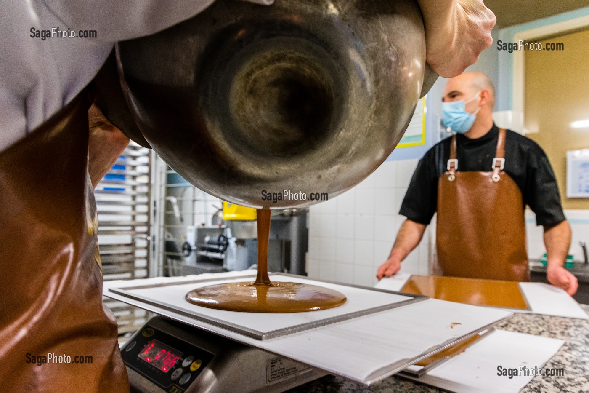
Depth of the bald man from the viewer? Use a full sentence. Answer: The bald man lies at roughly 6.4 ft from the camera.
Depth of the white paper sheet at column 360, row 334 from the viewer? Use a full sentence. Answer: The white paper sheet at column 360, row 334 lies at roughly 2.3 ft from the camera.
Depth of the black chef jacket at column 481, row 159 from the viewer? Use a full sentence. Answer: The black chef jacket at column 481, row 159 lies at roughly 6.5 ft from the camera.
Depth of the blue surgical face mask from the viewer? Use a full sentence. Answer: The blue surgical face mask lies at roughly 6.5 ft from the camera.
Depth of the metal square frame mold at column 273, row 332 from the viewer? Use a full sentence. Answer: The metal square frame mold at column 273, row 332 lies at roughly 2.3 ft from the camera.
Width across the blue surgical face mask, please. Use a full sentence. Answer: Side to side, the width of the blue surgical face mask is about 0.5 ft.
